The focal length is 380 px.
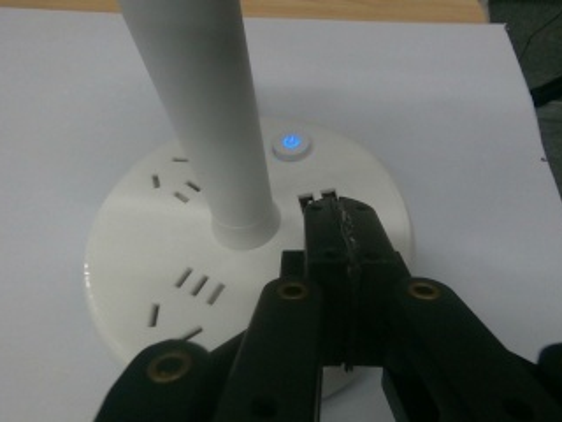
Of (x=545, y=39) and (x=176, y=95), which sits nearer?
(x=176, y=95)

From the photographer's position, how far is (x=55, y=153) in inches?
8.27

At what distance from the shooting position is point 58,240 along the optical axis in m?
0.176

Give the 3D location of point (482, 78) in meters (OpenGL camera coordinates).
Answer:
(0.122, 0.080, -0.225)

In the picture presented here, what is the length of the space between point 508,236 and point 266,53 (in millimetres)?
183

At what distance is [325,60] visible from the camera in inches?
9.61

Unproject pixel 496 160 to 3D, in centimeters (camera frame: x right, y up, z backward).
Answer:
(10.8, 2.5, -18.6)

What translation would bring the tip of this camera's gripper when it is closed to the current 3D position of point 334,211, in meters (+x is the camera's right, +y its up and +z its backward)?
(0.001, 0.006, 0.006)

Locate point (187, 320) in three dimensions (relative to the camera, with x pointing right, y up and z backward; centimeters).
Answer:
(-2.9, -3.4, -11.9)

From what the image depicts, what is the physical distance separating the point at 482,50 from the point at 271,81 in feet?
0.459

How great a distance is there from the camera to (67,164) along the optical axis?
0.205 metres

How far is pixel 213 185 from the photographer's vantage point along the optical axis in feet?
0.364

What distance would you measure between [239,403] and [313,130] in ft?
0.435

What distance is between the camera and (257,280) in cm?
12.4

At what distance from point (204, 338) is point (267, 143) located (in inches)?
3.31

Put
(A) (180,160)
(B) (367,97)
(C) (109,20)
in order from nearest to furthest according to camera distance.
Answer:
(A) (180,160)
(B) (367,97)
(C) (109,20)

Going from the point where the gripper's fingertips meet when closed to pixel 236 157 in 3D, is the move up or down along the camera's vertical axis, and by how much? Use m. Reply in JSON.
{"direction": "up", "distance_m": 0.021}

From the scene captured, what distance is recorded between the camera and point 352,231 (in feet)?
0.298

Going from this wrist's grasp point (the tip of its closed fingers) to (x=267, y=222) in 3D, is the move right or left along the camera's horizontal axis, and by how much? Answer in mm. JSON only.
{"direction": "left", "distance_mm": 18}

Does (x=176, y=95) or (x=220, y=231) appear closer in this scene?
(x=176, y=95)

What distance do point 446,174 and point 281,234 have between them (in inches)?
3.86

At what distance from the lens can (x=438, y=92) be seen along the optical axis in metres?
0.219

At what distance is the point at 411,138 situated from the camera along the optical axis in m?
0.199

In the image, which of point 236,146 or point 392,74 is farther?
point 392,74

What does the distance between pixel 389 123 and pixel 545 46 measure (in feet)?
5.077

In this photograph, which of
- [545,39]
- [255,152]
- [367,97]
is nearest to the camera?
[255,152]

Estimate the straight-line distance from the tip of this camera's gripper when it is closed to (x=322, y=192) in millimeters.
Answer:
36
